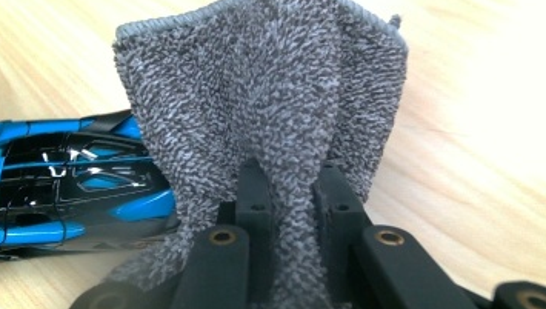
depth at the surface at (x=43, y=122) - 16 cm
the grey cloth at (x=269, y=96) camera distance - 9 cm
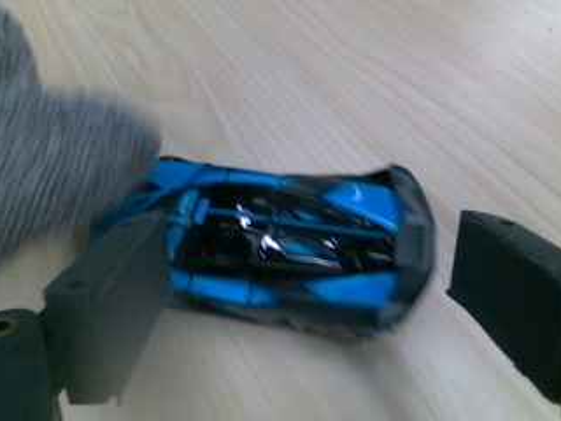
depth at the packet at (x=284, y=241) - 15 cm
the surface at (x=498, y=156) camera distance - 19 cm
